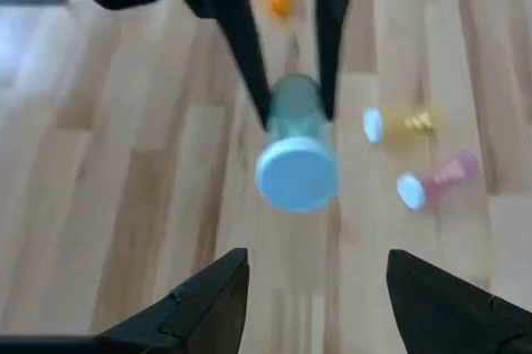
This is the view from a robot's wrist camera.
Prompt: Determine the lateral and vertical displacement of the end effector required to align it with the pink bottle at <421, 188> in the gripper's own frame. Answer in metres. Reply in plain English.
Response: Aligning the claw with the pink bottle at <421, 188> in the gripper's frame takes 0.088 m to the right and 0.027 m down.

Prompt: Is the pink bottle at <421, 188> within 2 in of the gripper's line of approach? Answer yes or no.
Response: No

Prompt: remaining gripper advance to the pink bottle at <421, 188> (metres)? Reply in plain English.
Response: For the fingertips to be even with the pink bottle at <421, 188>, the arm must advance 0.165 m.

